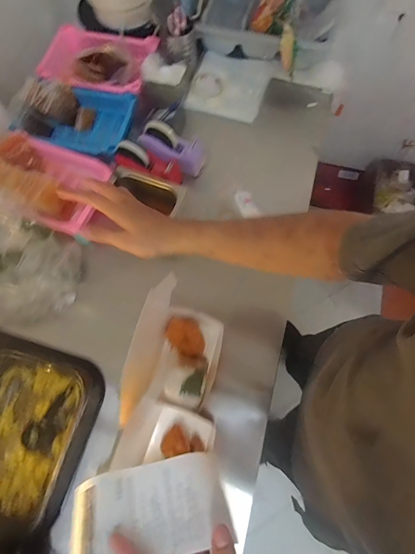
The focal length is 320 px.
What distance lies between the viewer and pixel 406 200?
1275 millimetres

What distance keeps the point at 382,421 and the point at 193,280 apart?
27.85 inches

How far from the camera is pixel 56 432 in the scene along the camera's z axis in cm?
62.0

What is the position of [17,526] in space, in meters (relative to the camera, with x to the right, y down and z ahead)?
(-0.345, 0.453, 0.582)

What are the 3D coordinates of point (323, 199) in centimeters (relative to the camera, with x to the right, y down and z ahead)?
(61.5, -41.3, 170.4)

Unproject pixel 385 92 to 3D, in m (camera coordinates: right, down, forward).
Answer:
(0.645, -0.669, 1.163)

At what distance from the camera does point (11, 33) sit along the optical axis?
79.3 centimetres

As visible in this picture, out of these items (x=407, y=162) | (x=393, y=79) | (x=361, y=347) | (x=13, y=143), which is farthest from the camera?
(x=407, y=162)

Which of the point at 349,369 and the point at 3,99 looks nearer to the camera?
the point at 349,369

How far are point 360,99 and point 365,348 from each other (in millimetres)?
1163

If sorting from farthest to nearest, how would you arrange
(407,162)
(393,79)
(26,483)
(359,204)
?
1. (359,204)
2. (407,162)
3. (393,79)
4. (26,483)

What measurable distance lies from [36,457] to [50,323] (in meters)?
0.260

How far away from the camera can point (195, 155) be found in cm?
78.8

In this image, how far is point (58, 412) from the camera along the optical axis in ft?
2.092

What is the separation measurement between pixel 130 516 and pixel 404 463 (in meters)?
0.244

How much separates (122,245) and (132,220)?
3.4 cm

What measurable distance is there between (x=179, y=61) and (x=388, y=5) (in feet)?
2.114

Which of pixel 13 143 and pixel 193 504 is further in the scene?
pixel 13 143

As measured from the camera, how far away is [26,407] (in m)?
0.651

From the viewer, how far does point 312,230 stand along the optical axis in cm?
39.2

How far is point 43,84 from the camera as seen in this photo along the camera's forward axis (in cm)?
85.6

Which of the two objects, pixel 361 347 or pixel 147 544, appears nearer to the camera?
pixel 147 544

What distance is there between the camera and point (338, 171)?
1569 mm
